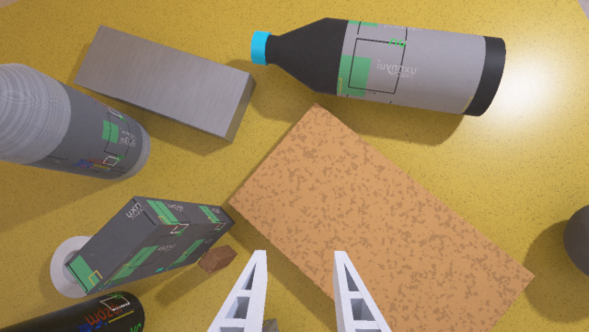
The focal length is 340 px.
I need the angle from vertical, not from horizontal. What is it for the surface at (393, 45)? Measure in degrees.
Roughly 88°.

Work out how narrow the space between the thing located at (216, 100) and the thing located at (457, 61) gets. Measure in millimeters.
Roughly 9 mm.

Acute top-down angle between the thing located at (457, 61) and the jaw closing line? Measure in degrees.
Roughly 11°.

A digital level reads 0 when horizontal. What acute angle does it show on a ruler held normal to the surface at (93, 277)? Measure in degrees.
Roughly 90°.

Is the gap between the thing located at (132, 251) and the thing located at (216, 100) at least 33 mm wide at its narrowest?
Yes.

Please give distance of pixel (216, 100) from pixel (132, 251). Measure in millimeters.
Roughly 178 mm.

